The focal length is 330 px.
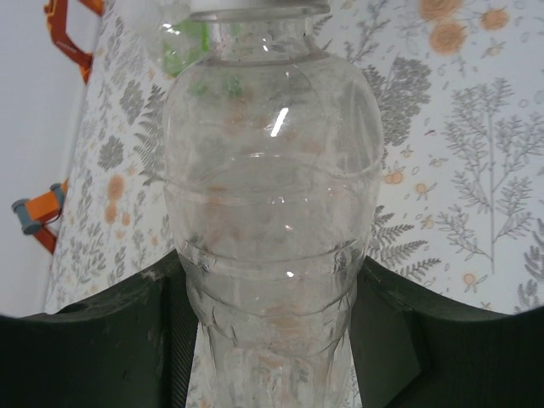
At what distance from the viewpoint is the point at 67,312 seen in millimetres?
70

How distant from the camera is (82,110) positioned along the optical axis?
0.596 m

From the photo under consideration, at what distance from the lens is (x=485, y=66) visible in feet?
0.976

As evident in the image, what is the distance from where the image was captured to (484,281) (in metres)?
0.280

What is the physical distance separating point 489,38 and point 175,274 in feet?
1.138

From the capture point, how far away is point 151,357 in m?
0.084

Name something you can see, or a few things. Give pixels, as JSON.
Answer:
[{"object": "clear bottle", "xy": [272, 195]}]

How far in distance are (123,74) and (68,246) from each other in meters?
0.305

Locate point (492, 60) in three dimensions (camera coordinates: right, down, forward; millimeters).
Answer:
(201, -129, 295)

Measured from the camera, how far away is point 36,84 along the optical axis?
559mm

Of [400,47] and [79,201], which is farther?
[79,201]

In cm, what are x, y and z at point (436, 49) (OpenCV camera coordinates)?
(16.2, -15.0, 31.9)

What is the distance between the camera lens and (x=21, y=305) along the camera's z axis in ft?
1.915

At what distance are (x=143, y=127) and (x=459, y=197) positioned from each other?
434 mm

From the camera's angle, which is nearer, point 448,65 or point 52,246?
point 448,65

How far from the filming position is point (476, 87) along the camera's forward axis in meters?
0.299

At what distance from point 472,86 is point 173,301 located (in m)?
0.324

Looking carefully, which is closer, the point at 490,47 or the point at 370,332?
the point at 370,332
